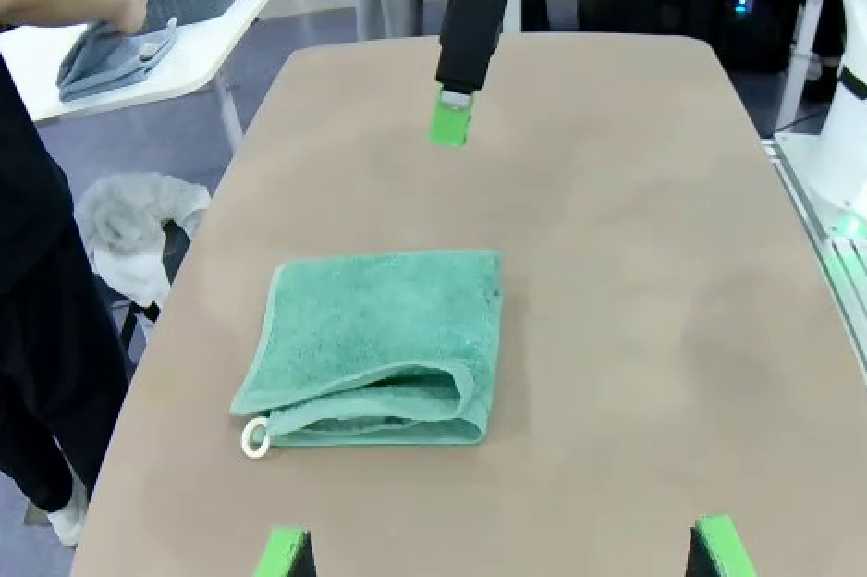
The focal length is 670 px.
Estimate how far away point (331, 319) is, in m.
0.536
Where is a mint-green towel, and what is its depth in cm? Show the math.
Pixel: (378, 354)
Opposite edges: (257, 348), (496, 348)
Apparent size = 496 - 257 = 239 px
Real size ~ 19.2 cm
Depth = focal length * real size / apparent size = 670 * 19.2 / 239 = 53.8 cm
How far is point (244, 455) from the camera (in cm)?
46.0
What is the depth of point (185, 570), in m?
0.402
